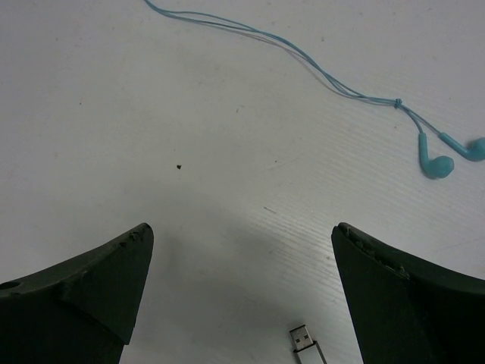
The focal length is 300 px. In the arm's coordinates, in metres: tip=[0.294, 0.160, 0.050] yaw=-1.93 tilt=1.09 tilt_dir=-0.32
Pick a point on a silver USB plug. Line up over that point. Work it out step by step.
Silver USB plug: at (303, 338)
Going straight down, the gripper lands at: (246, 240)
Gap right in the picture ≈ 0.037 m
Gap up in the picture ≈ -0.063 m
Picture right, in the arm's axes = (cos(yaw), sin(yaw)) = (cos(-1.93), sin(-1.93)) = (-0.352, -0.936)
Picture up, in the arm's axes = (-sin(yaw), cos(yaw)) = (0.936, -0.352)
Move = gap right × picture right + gap up × picture up = 0.037 × (-0.352, -0.936) + (-0.063) × (0.936, -0.352) = (-0.072, -0.012) m
New position = tip + move = (0.294, 0.160) + (-0.072, -0.012) = (0.222, 0.148) m
Distance to move = √((-0.072)² + (-0.012)²) = 0.073 m
Lined up before moving (within 0.02 m)? 0.073 ≥ 0.02, so no
